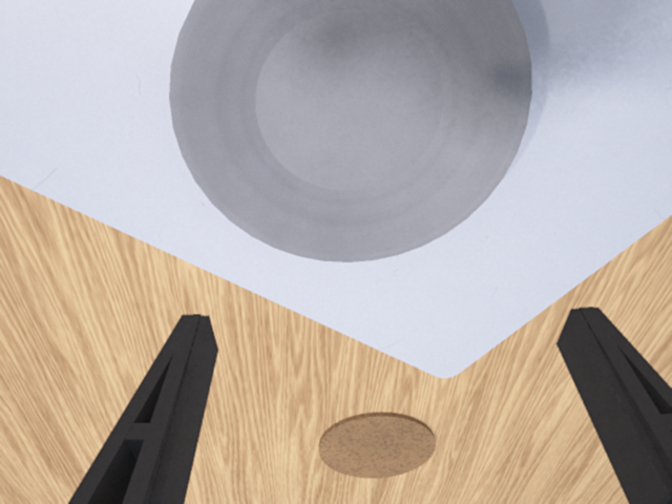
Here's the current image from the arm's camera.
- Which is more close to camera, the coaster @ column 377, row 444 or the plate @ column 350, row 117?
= plate
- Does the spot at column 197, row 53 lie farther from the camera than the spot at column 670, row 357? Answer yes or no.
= no
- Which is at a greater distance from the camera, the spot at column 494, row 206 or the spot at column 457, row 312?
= spot at column 457, row 312
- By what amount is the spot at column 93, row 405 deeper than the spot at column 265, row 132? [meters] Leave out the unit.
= 0.14
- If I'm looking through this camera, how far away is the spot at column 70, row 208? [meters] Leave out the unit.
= 0.26
